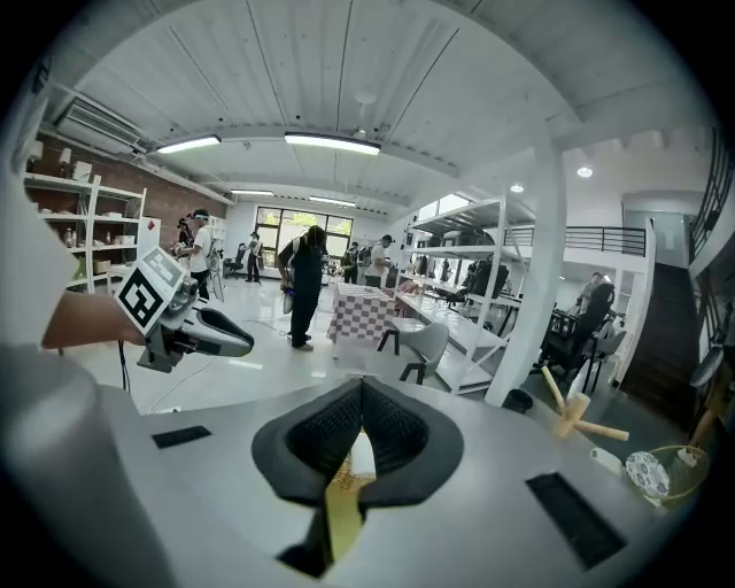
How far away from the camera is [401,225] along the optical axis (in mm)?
4577

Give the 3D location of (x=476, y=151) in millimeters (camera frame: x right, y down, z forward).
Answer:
(1476, -1881, 1714)

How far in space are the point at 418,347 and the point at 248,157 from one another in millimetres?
4262

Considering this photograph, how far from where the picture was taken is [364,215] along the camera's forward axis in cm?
454.1

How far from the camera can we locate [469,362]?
4.284 ft

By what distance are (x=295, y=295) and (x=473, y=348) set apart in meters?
1.780

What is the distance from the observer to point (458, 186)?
2.408 meters

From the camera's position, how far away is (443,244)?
2080 mm

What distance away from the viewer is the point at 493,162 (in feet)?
5.178

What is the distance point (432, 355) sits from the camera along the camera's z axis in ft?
3.629

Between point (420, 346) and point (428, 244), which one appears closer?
point (420, 346)

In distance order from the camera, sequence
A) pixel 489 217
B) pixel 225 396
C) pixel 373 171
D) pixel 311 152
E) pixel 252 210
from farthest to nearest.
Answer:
pixel 252 210 > pixel 373 171 > pixel 311 152 > pixel 489 217 > pixel 225 396

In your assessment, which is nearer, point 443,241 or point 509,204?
point 509,204

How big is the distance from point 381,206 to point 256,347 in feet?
14.254

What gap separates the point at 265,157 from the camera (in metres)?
2.575

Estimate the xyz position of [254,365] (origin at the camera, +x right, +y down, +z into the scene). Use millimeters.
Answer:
(-1113, 746, 1486)

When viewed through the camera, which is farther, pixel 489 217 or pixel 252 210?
pixel 252 210

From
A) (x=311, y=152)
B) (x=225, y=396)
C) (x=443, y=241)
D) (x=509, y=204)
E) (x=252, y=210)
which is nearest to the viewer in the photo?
(x=225, y=396)

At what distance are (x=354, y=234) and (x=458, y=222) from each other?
3123mm

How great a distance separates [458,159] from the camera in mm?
2016

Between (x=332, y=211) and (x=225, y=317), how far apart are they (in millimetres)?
4787

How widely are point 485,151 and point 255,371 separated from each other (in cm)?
372.5

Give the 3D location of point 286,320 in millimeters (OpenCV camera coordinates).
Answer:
(-1278, 480, 2639)
